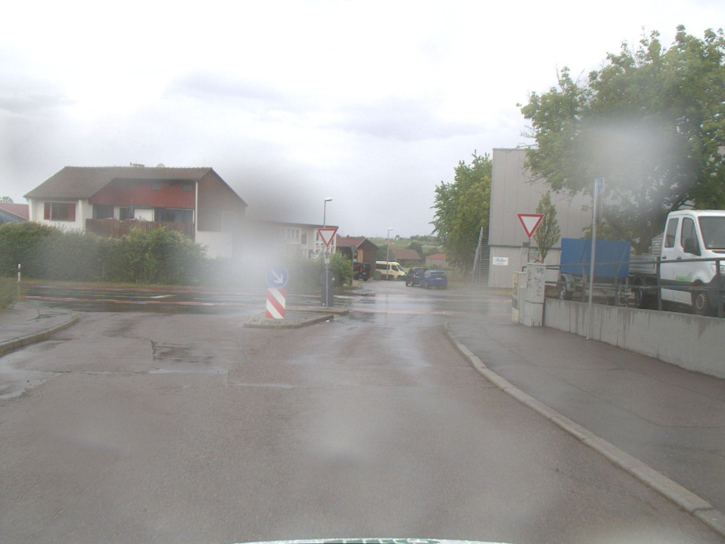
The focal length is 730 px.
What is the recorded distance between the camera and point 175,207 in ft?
189

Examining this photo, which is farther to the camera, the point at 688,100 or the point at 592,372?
the point at 688,100

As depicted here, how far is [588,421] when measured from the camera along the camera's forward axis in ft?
24.5

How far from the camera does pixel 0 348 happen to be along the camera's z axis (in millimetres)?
11872

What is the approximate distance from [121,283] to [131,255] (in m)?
1.99

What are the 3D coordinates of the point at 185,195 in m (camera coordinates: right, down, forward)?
(-13.90, -5.73, 57.12)

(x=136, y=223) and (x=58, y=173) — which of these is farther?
(x=58, y=173)

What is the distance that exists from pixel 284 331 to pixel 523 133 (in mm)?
12823

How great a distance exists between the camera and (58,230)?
48.6 m

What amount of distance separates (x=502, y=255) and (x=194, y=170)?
83.4 ft

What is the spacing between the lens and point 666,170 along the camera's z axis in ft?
74.5

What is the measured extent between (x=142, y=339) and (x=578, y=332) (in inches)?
374

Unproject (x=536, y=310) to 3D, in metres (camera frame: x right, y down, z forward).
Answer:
(4.52, 0.96, 19.12)

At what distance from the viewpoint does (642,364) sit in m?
11.5

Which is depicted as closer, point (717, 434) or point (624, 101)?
point (717, 434)

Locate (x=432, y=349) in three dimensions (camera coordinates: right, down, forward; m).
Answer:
(1.36, 1.43, 14.21)

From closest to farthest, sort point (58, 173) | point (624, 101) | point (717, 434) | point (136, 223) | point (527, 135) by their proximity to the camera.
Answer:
point (717, 434), point (624, 101), point (527, 135), point (136, 223), point (58, 173)

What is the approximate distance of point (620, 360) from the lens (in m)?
12.4

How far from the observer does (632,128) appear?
2071 cm

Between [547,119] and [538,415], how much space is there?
19.6 meters

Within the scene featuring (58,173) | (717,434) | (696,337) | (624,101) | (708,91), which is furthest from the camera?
(58,173)

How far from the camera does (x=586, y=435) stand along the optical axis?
694 centimetres

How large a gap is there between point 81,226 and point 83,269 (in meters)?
9.52
